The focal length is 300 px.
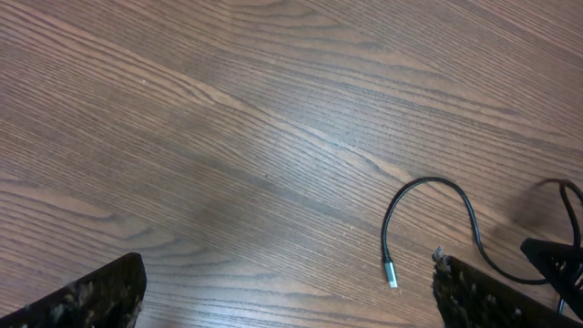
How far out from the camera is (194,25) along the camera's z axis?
0.31 m

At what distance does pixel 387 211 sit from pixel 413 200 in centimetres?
3.4

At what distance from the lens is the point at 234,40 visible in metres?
0.32

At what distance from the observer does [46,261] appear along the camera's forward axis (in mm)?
301

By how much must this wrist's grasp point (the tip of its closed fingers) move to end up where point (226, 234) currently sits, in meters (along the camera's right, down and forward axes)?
(-0.071, 0.042, 0.225)

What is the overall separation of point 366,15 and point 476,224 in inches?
10.92

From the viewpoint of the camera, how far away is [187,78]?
311mm

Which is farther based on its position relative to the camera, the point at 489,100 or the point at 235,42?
the point at 489,100

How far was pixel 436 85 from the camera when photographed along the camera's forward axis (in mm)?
344

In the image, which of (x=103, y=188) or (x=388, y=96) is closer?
(x=103, y=188)

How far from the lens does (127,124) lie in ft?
1.00

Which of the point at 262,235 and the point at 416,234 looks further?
the point at 416,234

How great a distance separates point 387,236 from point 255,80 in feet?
0.76

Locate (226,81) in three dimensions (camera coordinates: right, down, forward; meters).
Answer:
(-0.071, -0.089, 0.316)

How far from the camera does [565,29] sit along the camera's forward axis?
36.2 cm

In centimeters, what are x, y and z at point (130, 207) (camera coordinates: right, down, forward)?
(-16.9, 4.5, 30.8)

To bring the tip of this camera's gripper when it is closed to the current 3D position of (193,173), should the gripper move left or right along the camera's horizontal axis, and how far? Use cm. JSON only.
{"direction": "left", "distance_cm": 10.4}

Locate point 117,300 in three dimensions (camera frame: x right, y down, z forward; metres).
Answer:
(-0.048, 0.038, 0.081)

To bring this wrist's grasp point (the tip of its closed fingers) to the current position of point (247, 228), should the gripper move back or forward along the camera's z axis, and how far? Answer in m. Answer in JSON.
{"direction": "forward", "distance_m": 0.228}

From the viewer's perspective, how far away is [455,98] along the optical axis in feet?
1.14

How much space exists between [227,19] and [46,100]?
0.658ft

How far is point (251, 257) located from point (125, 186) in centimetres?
15.3

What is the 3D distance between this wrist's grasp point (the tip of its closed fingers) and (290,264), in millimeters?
247

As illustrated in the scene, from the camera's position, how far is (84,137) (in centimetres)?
30.1

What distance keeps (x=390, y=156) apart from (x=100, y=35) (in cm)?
33.4
